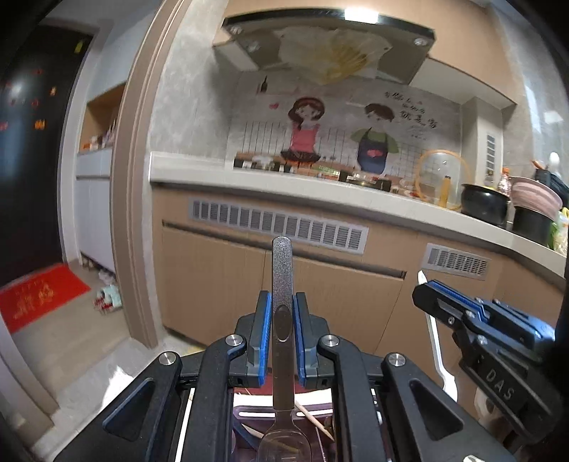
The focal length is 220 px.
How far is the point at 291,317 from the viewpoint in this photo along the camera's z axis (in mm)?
110

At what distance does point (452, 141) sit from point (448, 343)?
1.06m

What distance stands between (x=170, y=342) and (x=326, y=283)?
86.5 centimetres

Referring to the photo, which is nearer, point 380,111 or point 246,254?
point 246,254

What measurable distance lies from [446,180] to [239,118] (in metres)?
1.19

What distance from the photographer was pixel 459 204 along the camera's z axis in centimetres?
89.4

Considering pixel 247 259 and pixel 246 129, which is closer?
pixel 247 259

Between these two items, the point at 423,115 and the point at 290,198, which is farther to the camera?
the point at 423,115

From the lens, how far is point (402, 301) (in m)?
0.61

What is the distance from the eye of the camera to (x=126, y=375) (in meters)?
0.64

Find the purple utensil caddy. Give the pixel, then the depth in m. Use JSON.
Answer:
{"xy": [316, 414], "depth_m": 0.182}

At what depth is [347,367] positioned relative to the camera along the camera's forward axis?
0.202 feet

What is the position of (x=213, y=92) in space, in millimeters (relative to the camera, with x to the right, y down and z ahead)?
(-369, -792, 925)

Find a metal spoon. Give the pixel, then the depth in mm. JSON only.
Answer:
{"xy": [281, 284], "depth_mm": 119}

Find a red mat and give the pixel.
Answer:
(36, 298)

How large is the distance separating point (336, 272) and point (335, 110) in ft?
2.98

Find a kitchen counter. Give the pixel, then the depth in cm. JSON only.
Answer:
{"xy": [320, 192], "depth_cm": 57.7}

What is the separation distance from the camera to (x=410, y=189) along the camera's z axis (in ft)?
3.33

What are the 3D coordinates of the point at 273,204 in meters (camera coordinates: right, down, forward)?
(-0.029, -0.110, 0.644)

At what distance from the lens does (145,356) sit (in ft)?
2.59

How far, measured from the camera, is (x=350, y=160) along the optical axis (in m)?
1.08
